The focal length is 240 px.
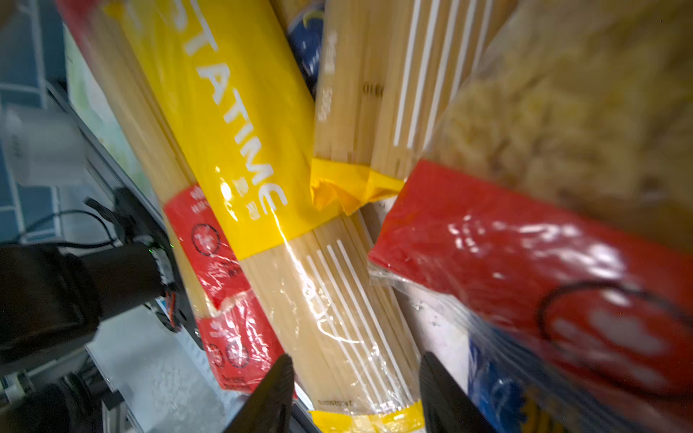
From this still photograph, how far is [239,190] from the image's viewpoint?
0.412 ft

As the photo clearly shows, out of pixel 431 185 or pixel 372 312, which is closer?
pixel 431 185

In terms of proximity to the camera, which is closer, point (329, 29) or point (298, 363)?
point (329, 29)

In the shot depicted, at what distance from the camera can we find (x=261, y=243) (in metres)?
0.132

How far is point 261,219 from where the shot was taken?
0.413ft

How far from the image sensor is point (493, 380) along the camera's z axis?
8.9cm

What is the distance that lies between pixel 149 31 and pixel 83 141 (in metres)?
0.324

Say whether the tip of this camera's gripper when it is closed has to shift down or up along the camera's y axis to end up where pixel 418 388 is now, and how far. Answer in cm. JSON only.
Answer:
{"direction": "down", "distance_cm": 3.5}

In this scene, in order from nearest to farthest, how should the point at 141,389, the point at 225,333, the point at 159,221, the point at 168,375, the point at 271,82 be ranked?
the point at 271,82, the point at 225,333, the point at 159,221, the point at 168,375, the point at 141,389

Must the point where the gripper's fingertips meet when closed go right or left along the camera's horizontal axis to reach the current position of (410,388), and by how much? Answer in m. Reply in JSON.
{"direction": "right", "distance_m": 0.034}

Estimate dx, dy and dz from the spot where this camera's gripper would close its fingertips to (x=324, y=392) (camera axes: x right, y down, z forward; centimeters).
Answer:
(-1.6, 4.5, 5.5)

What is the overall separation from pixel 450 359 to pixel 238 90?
17.1 centimetres

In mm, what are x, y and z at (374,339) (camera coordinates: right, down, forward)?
(12, 58, 132)

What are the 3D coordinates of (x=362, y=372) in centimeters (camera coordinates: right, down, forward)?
(0.6, 7.6, 13.6)

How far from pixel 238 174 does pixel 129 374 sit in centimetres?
56.6

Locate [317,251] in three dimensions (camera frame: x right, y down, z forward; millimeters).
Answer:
(-17, 12, 123)

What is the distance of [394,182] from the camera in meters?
0.093

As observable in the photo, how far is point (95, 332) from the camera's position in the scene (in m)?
0.201

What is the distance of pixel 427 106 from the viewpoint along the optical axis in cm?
8.2

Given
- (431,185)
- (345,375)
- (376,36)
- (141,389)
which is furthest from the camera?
(141,389)

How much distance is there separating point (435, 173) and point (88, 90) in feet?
1.354

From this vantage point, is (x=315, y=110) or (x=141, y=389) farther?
(x=141, y=389)

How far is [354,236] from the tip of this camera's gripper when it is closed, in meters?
0.056

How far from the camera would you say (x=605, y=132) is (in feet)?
0.147

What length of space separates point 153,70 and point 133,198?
0.221 metres

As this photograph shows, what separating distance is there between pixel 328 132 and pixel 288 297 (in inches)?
3.33

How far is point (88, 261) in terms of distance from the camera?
21.8 centimetres
